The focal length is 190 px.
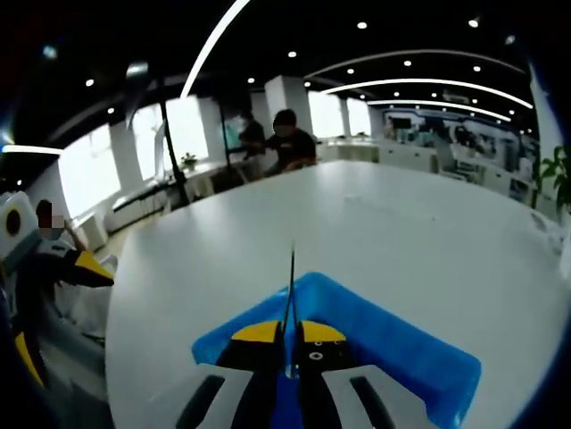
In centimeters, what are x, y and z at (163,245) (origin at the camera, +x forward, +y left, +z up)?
(37.3, 29.0, -3.8)

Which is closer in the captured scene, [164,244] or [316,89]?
[164,244]

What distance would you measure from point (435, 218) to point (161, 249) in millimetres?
607

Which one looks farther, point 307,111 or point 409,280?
point 307,111

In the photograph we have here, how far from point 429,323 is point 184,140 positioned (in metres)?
4.345

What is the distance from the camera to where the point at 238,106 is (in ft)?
4.870

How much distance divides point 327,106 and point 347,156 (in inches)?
104.99

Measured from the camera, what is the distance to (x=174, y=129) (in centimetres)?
302.6

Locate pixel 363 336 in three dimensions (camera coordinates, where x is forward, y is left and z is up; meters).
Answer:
(0.127, -0.062, -0.087)

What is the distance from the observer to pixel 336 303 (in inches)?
5.70

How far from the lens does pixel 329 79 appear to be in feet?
11.305

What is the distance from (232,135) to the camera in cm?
168.8

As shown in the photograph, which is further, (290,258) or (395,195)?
(395,195)

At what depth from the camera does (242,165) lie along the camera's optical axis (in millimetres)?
2066

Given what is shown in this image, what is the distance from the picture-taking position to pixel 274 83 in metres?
3.035

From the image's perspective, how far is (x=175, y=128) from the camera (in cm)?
302.5

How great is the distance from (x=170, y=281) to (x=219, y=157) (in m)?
4.122

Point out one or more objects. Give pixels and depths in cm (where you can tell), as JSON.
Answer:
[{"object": "container", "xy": [401, 354], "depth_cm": 9.8}, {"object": "thin tweezers", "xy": [291, 278]}]
